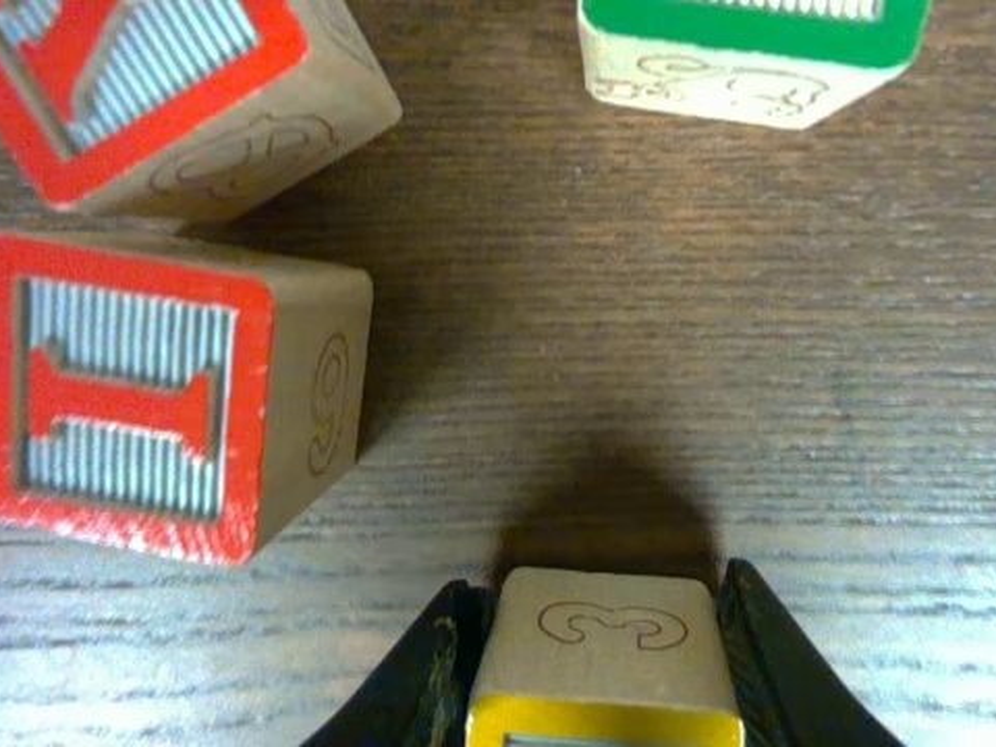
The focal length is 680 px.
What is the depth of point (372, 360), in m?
0.10
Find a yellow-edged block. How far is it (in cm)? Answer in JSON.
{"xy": [606, 665], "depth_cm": 7.8}
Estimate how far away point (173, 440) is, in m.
0.07
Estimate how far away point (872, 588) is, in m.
0.10
